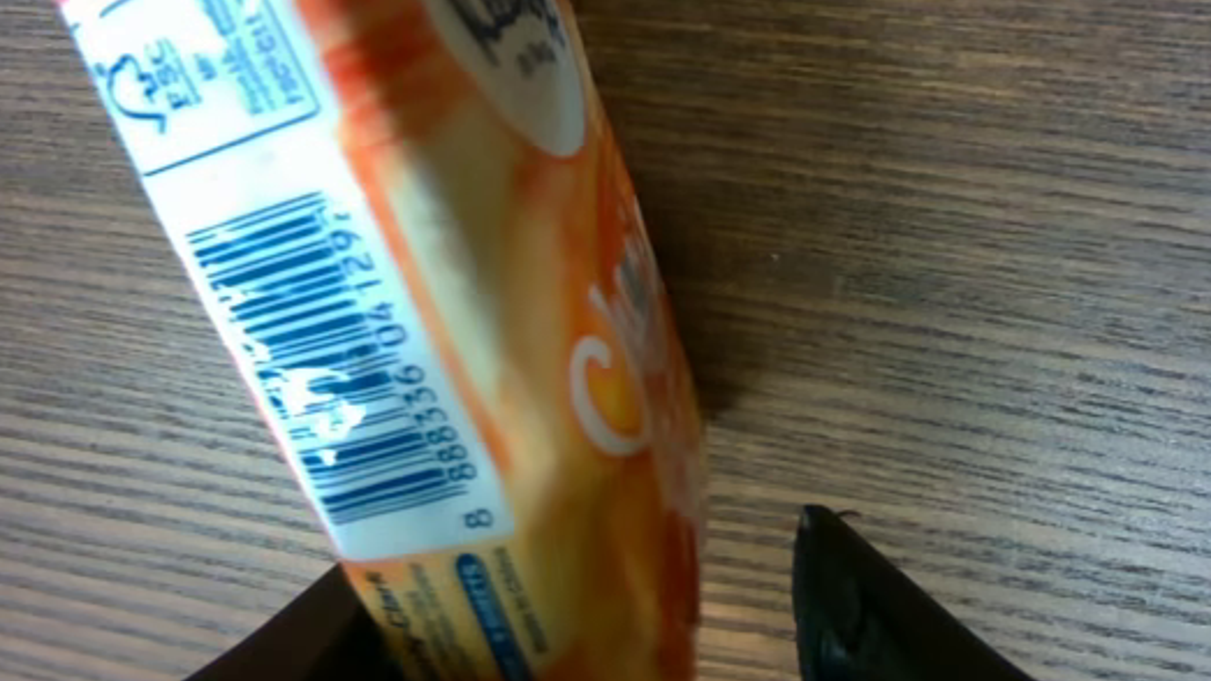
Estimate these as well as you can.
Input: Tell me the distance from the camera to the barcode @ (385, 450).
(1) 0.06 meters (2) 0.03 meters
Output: (1)
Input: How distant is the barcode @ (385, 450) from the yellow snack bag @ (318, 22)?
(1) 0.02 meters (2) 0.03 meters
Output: (2)
